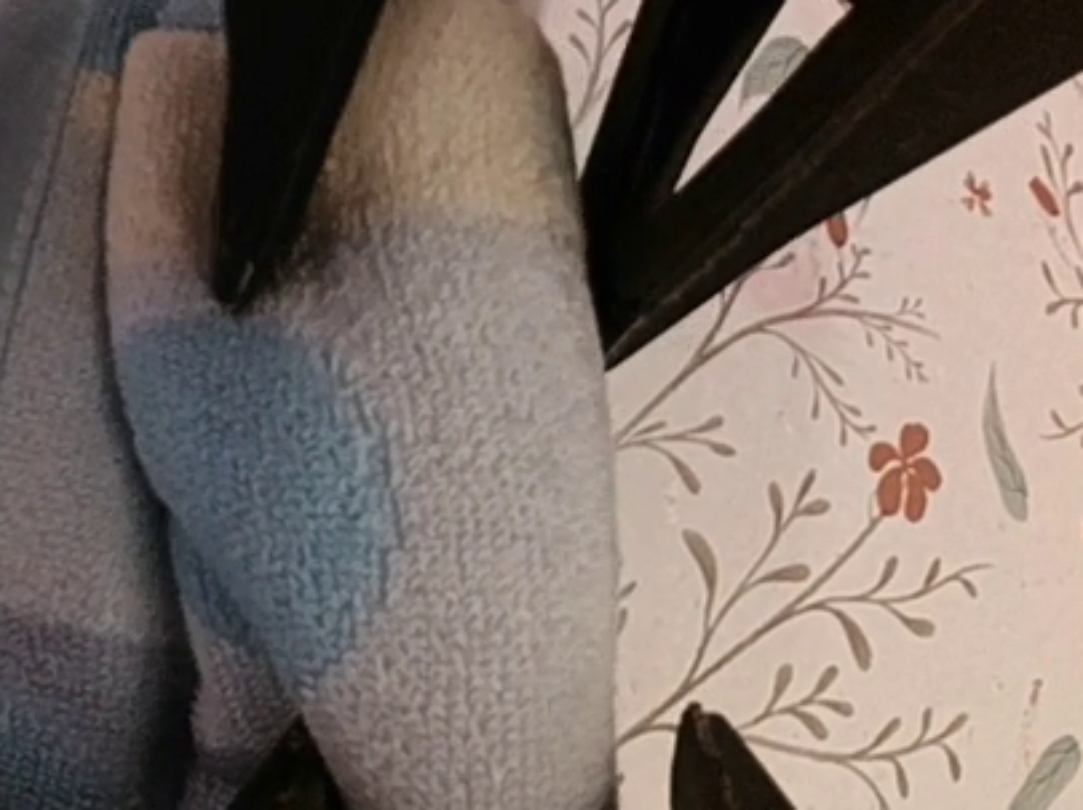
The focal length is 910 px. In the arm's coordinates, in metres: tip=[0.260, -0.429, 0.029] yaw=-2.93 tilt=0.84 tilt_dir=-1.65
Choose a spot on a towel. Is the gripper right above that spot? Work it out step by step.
Towel: at (373, 552)
Where the gripper would land: (514, 753)
Gap right in the picture ~ -0.019 m
Gap up in the picture ~ 0.021 m
Picture right, in the arm's axes = (cos(yaw), sin(yaw)) = (cos(-2.93), sin(-2.93)) = (-0.978, -0.210)
Picture up, in the arm's axes = (-sin(yaw), cos(yaw)) = (0.210, -0.978)
Move = gap right * picture right + gap up * picture up = -0.019 * (-0.978, -0.210) + 0.021 * (0.210, -0.978) = (0.023, -0.017) m
New position = tip + move = (0.260, -0.429) + (0.023, -0.017) = (0.283, -0.446) m
Length of the move = sqrt(0.023**2 + (-0.017)**2) = 0.029 m
Lined up (within 0.02 m)? 0.029 >= 0.02, so no
